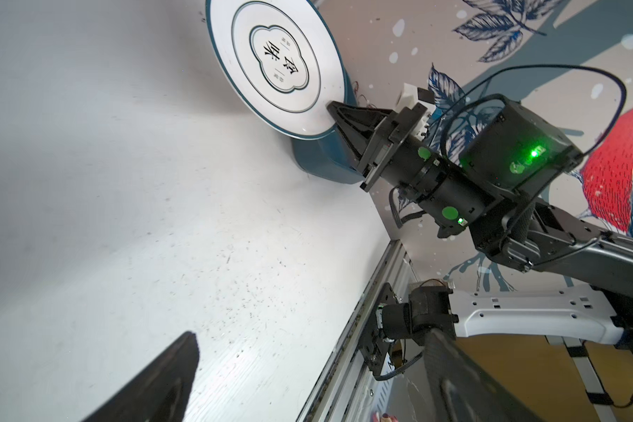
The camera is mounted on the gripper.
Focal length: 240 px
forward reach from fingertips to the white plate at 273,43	24.7 cm
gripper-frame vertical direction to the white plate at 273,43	Up
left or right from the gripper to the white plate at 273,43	Left
